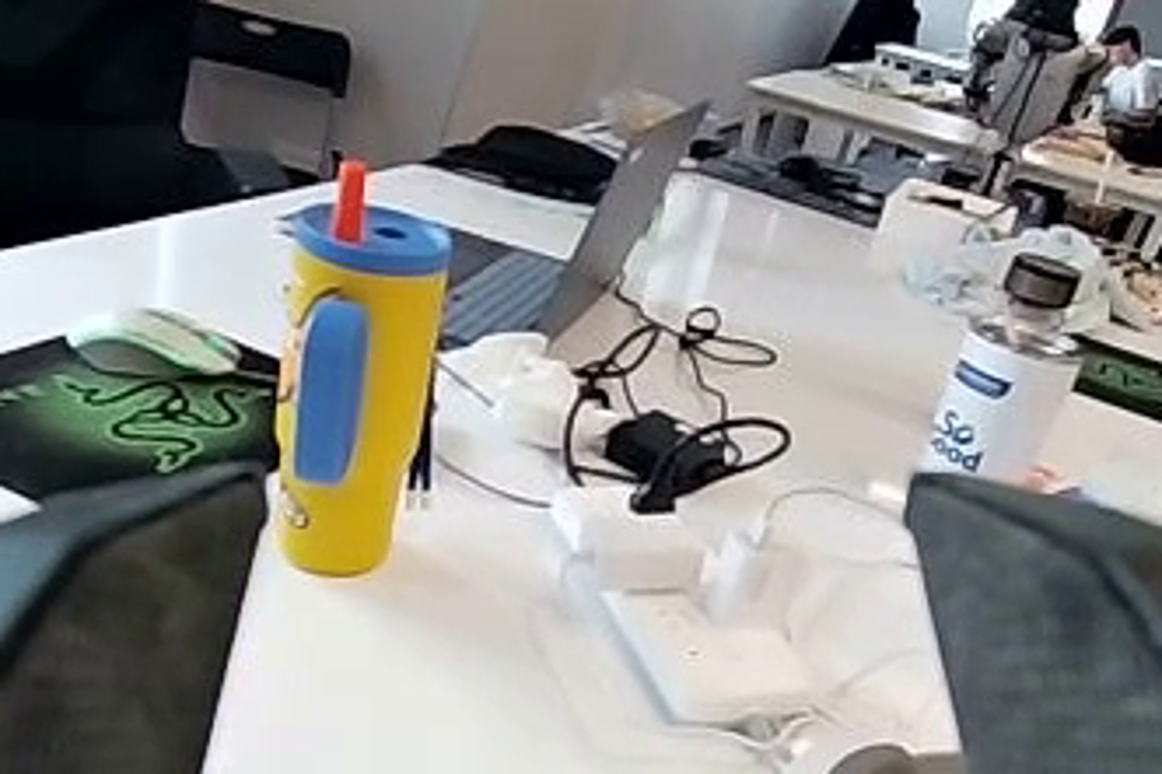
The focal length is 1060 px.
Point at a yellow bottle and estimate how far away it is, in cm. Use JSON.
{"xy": [372, 285], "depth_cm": 54.0}
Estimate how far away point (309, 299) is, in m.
0.550
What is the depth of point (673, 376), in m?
1.035
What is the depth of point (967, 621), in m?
0.090
